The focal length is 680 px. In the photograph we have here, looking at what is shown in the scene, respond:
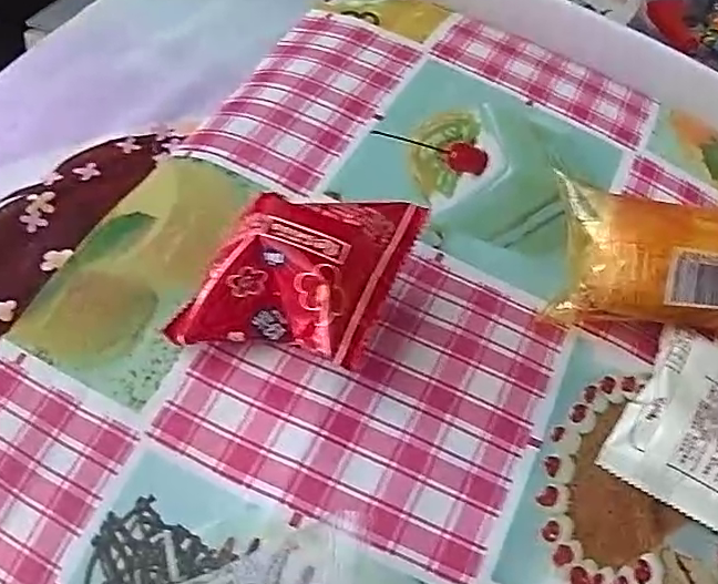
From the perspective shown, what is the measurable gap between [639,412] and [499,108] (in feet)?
0.584

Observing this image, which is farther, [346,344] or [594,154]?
[594,154]

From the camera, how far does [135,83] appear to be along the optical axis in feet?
1.107

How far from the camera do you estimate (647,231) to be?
0.818 feet

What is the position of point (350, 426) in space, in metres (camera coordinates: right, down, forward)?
(-0.003, 0.047, 0.235)

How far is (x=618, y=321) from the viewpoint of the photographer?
281 millimetres

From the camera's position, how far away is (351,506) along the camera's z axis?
0.713 feet

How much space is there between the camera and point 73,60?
1.145 ft

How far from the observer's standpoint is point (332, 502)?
21.8 cm

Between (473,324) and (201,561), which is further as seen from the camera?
(473,324)

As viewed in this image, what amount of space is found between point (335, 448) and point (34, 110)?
23.9cm

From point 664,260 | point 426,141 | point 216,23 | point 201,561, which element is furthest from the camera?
point 216,23

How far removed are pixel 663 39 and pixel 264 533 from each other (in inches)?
19.87

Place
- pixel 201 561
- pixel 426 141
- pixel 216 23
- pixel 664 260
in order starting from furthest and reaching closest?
pixel 216 23
pixel 426 141
pixel 664 260
pixel 201 561

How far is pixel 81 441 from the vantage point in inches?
8.71

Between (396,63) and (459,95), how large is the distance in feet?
0.126

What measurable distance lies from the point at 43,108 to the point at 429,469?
265mm

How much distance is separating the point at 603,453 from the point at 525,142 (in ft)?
0.546

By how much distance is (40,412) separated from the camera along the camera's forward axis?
22.6cm

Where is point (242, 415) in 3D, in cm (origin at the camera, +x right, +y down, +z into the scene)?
(-4.2, 4.2, 23.5)

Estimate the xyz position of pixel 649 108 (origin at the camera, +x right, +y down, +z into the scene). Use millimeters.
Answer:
(163, -114, 364)

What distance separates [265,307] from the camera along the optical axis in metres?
0.238

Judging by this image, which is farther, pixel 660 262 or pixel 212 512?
pixel 660 262
